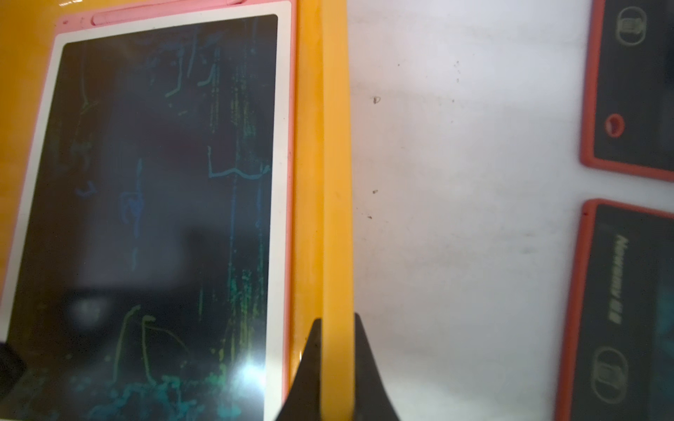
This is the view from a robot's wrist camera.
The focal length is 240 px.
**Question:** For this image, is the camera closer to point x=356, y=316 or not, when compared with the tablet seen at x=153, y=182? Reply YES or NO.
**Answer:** YES

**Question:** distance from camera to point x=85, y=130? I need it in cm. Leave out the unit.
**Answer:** 13.5

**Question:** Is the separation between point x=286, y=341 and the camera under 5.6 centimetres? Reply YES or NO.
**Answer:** NO

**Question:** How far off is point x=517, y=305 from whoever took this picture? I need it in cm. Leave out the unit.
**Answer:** 11.1

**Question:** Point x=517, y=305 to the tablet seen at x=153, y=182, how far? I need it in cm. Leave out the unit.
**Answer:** 19.1

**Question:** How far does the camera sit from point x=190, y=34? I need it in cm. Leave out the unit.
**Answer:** 13.5

